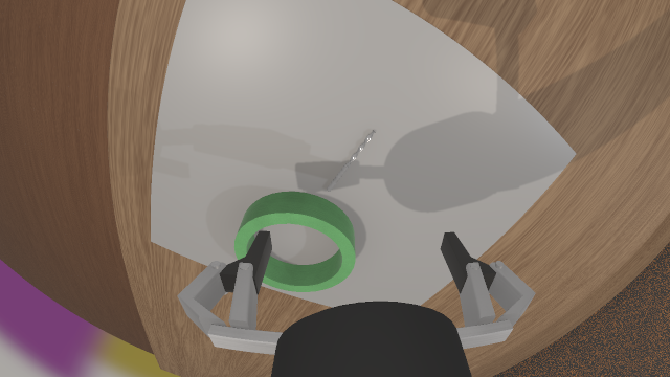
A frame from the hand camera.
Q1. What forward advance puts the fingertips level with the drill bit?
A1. approximately 1.9 inches

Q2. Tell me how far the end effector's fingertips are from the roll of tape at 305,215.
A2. approximately 1.8 inches

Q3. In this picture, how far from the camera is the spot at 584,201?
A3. approximately 8.3 inches

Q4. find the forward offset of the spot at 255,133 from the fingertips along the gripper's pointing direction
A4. approximately 1.9 inches

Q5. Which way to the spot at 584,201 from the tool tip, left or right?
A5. right

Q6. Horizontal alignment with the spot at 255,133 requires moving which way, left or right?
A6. left

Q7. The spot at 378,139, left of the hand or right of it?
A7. right

